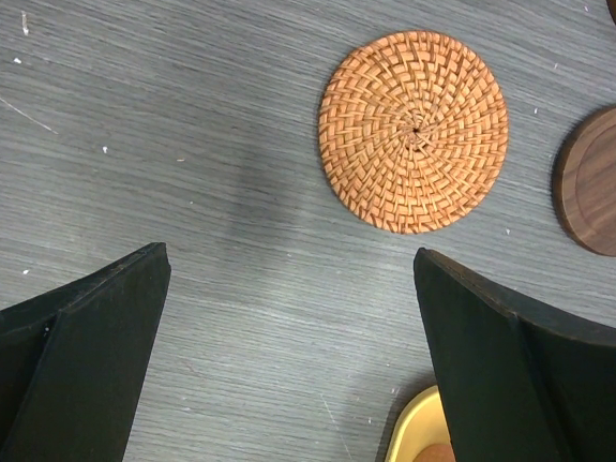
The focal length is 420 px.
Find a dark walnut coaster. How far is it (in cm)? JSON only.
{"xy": [595, 183], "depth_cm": 24.1}
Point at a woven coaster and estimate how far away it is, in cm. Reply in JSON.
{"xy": [415, 123], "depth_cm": 22.2}
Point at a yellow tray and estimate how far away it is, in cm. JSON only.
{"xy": [421, 429], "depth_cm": 24.1}
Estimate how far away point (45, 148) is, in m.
0.202
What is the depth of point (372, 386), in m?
0.242
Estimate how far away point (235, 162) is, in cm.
21.6
